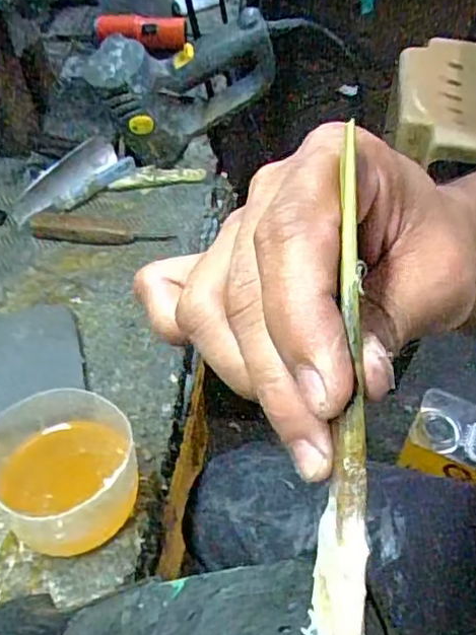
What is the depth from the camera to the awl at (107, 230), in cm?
62.2
